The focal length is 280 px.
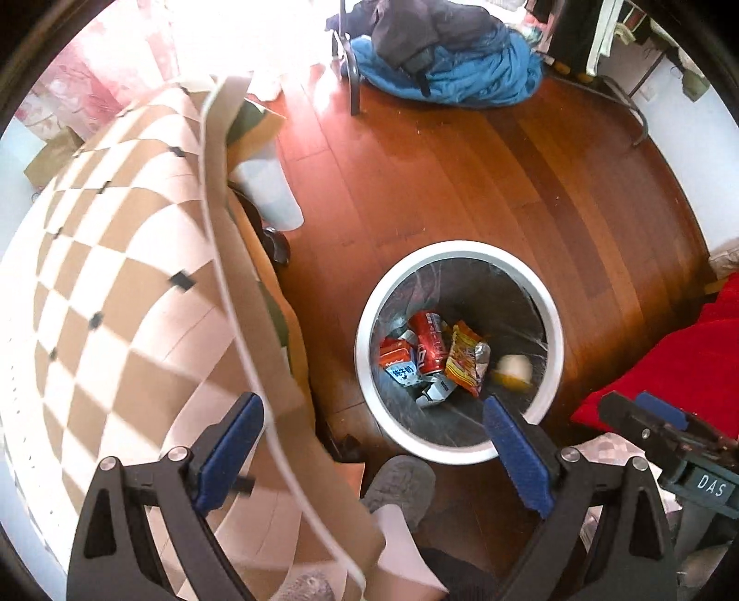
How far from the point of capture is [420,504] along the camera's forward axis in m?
0.462

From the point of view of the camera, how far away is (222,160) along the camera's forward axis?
0.807 ft

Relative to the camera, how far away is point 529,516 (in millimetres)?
508

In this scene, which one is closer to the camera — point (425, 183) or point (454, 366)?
point (454, 366)

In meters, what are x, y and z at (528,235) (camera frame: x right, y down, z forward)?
(0.396, -0.207, 0.624)

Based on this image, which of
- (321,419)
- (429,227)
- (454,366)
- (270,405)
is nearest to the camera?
(270,405)

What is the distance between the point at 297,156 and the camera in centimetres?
64.6

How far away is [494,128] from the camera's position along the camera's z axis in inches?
26.90

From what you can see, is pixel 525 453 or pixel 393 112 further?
pixel 393 112

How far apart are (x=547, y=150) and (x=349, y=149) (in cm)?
63.9

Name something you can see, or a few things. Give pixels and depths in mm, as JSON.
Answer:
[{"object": "white-rimmed bin", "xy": [552, 324], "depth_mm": 301}, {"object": "wooden floor", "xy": [462, 176], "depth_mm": 645}, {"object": "grey slipper", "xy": [402, 481], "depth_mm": 470}]

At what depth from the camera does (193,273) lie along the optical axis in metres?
0.151

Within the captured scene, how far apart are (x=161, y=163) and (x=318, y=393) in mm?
493

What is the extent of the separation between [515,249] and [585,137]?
29.34 inches

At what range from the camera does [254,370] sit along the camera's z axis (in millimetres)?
171

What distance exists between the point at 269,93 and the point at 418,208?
648mm

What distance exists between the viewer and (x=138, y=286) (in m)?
0.125

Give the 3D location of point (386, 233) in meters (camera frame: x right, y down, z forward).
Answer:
(0.032, -0.184, 0.613)
